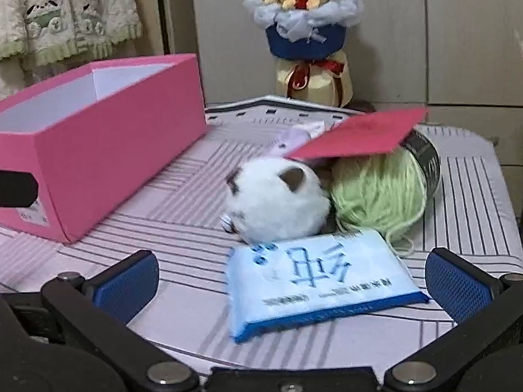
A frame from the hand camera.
Turning the camera which way, left or right, would succeed in moving the green yarn ball toward the centre of the frame?
Answer:
right
If columns are counted from the image's left edge, is the white plush's column number minus the green yarn ball's negative or positive?
Answer:
negative
